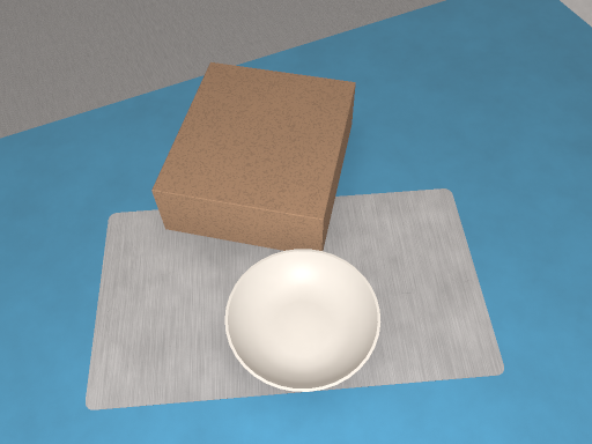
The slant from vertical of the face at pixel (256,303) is 55°.
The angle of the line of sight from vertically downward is 35°.
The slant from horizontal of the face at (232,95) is 0°.
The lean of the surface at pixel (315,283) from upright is 58°.
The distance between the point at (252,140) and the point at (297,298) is 0.198 m.
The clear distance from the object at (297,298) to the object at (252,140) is 0.014 m.
